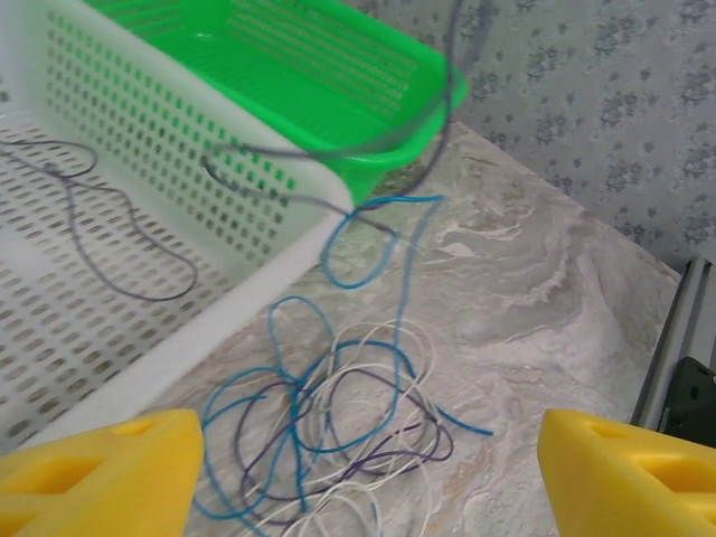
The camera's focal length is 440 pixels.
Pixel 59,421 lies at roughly 14.6 cm from the camera.
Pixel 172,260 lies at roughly 32.0 cm from the camera.
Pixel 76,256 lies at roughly 29.9 cm from the camera.
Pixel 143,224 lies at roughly 33.4 cm from the camera.
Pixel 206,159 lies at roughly 30.9 cm from the camera.
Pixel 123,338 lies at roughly 27.4 cm from the camera.
